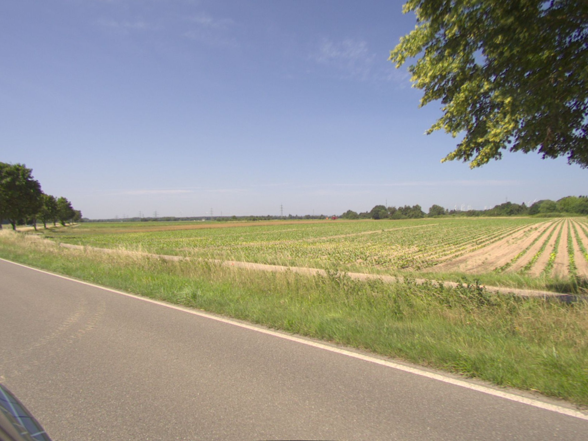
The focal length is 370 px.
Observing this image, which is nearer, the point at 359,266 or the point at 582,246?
the point at 359,266

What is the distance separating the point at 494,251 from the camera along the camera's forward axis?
25.2 m

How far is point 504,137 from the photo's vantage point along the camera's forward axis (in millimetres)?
6368

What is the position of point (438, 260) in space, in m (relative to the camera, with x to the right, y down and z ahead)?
(8.39, 2.24, 21.12)

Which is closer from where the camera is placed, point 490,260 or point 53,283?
point 53,283

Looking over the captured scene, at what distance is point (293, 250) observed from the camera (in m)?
29.8

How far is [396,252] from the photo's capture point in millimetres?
26578

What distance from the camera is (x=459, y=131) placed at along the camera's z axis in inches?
238

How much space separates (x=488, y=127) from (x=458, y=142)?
54cm

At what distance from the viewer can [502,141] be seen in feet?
19.0

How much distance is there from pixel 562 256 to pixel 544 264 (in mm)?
4543

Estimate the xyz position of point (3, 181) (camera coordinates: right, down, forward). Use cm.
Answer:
(-4003, -522, 5117)

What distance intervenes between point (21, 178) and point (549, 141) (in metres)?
65.0

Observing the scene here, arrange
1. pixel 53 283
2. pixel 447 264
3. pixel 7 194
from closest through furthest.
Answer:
pixel 53 283
pixel 447 264
pixel 7 194

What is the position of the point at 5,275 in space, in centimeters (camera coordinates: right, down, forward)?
(-922, 172, 1187)

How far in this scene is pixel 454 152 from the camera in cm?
616

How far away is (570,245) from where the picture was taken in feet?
87.8

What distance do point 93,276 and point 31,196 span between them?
54150mm

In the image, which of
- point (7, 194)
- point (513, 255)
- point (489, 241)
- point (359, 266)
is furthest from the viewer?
point (7, 194)

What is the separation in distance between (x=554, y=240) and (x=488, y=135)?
111 feet

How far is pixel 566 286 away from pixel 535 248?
2047 cm

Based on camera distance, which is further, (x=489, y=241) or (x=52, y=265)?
(x=489, y=241)

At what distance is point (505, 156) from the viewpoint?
5.75m
